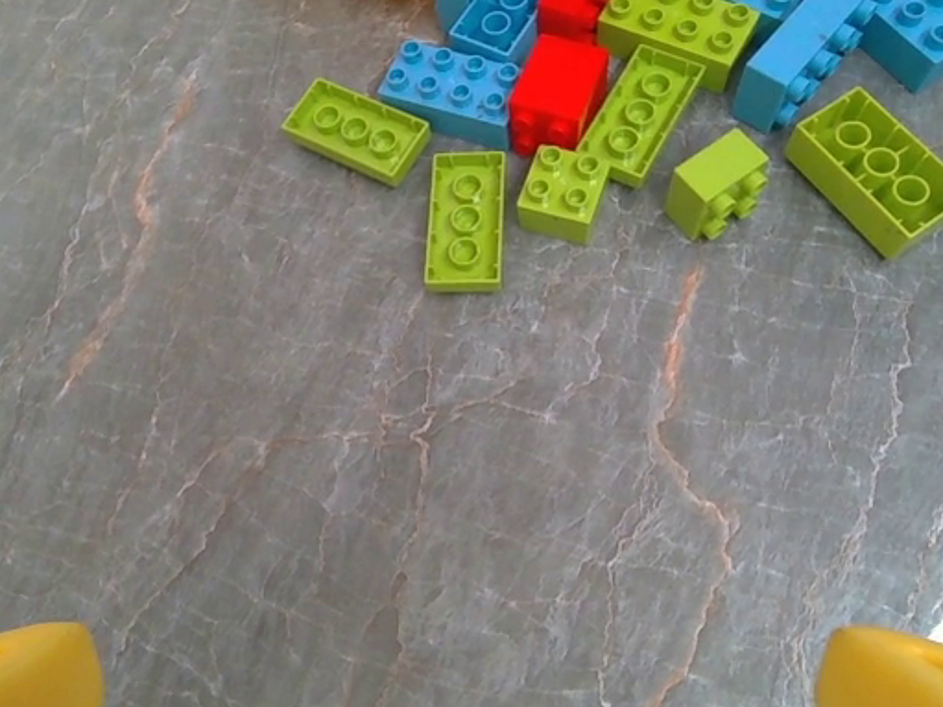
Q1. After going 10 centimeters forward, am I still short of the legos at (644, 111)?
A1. yes

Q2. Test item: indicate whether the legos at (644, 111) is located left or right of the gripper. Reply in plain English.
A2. Hmm, right.

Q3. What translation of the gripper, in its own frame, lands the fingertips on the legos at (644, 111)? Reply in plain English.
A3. You'd move 8.2 centimeters to the right, 4.3 centimeters up and 27.3 centimeters forward.

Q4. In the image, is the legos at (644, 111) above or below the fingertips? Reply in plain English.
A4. The legos at (644, 111) appears above the fingertips in the image.

